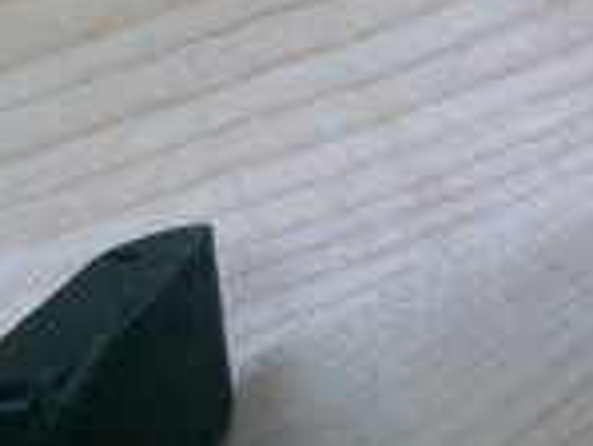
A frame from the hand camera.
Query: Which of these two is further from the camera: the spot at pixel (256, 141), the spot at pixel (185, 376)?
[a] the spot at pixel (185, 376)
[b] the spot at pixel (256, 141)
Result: [b]
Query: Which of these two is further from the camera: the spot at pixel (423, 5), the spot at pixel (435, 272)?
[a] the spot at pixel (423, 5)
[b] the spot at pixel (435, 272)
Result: [a]
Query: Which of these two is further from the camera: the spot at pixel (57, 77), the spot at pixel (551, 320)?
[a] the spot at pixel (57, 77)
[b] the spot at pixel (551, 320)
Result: [a]
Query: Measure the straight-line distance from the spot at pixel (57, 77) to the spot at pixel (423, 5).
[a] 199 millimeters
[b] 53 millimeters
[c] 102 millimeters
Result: [b]
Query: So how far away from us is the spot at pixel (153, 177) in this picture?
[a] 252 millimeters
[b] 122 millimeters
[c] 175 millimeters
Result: [b]
